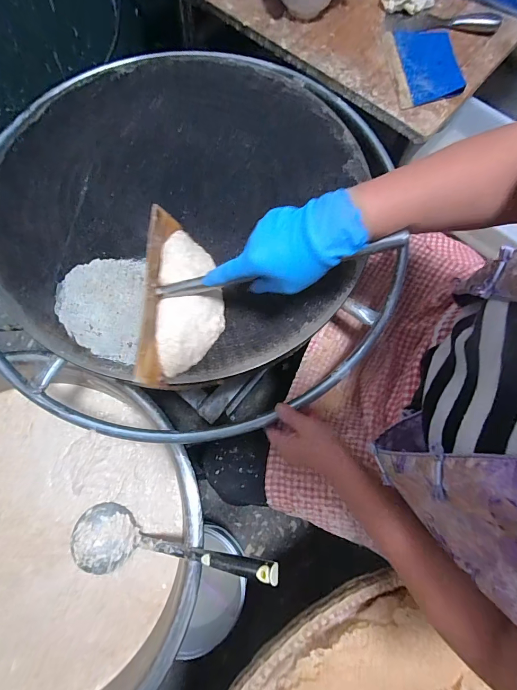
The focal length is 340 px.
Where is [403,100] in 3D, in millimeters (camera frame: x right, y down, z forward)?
(262, -442, 622)

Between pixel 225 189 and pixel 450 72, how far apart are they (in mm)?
492

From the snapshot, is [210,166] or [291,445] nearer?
[291,445]

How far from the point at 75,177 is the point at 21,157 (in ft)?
0.333

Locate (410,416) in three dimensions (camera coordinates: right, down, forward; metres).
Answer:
(0.170, 0.080, 0.385)

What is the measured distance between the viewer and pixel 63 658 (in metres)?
0.545

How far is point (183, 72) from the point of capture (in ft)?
1.951

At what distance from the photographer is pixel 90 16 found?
856mm

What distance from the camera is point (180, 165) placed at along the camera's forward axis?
541 mm

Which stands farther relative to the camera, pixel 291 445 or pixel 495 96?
pixel 495 96

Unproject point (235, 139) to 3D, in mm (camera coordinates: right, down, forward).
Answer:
(-38, -338, 565)

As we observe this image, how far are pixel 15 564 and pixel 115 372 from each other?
17.01 inches

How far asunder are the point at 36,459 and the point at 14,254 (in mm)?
377

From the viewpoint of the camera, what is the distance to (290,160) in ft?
1.851

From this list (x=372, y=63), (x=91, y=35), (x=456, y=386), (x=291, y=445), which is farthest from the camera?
(x=91, y=35)

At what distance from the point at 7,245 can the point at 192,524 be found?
49.8 cm

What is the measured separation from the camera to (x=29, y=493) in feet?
2.052

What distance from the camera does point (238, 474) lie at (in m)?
0.504

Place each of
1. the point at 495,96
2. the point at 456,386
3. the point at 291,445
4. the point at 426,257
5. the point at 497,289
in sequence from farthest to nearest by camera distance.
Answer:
the point at 495,96, the point at 426,257, the point at 291,445, the point at 456,386, the point at 497,289

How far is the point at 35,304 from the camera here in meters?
0.464

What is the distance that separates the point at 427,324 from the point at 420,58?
20.47 inches

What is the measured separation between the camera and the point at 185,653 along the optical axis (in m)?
0.678
